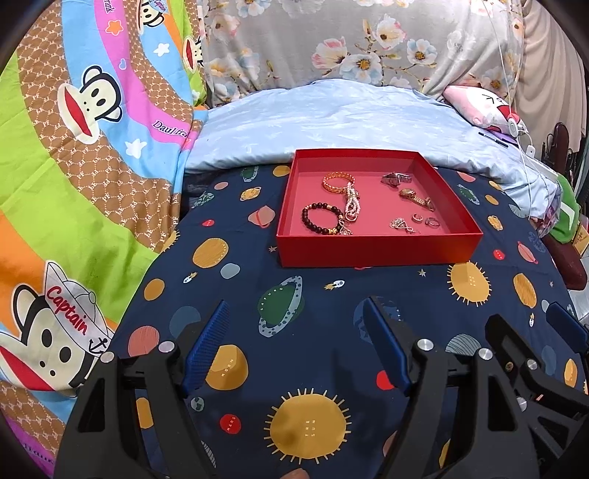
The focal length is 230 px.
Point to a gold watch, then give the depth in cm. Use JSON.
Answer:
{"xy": [416, 197], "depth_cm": 33.3}

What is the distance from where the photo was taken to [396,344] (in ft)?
0.243

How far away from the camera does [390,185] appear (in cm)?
37.3

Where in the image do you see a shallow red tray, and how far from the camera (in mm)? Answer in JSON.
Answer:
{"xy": [376, 251], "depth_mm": 228}

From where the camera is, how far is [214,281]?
0.847 ft

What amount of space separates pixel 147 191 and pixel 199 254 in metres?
0.231

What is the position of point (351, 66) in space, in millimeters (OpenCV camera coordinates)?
(286, -865, 871)

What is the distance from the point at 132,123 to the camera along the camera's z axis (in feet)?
1.347

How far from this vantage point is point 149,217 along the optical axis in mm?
371

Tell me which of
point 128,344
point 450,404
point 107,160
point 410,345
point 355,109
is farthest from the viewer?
point 355,109

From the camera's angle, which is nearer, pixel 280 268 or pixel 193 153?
pixel 280 268

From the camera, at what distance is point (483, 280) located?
0.683 feet

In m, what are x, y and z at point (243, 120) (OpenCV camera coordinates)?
(-0.163, -0.378, 0.640)

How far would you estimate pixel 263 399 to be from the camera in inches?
6.20

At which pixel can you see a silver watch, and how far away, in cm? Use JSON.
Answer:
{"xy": [396, 179], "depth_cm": 35.3}

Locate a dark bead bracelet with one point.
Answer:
(319, 218)

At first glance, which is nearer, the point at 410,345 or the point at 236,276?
the point at 410,345

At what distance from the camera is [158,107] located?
0.502 meters

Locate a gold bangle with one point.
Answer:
[337,181]

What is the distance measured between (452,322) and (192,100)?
0.885m

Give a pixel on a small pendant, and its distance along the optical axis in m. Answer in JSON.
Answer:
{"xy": [401, 224], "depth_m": 0.295}

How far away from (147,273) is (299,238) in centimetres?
22.9

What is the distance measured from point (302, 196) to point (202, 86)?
86.5 cm
